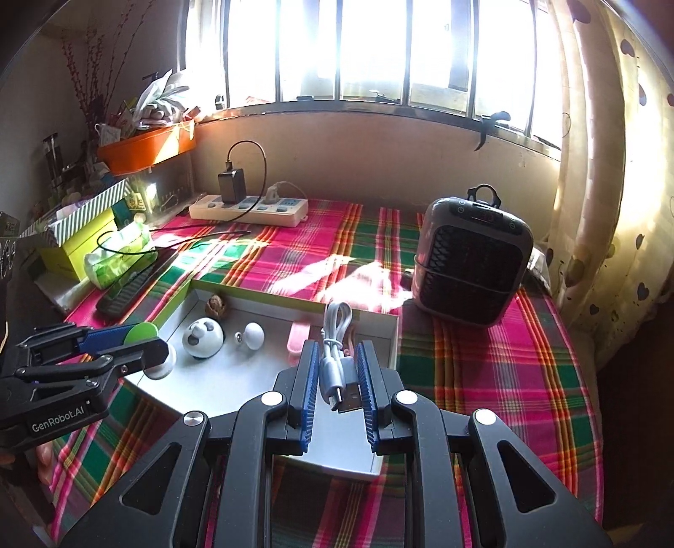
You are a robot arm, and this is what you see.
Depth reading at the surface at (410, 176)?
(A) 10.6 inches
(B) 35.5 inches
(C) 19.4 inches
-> (C) 19.4 inches
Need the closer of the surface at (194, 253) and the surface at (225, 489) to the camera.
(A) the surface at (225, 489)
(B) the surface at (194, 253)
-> (A) the surface at (225, 489)
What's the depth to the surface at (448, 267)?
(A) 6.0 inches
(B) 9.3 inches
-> (B) 9.3 inches
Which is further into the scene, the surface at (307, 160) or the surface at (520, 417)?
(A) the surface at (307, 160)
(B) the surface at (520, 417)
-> (A) the surface at (307, 160)
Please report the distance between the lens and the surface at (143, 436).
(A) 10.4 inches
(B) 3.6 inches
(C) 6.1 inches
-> (C) 6.1 inches
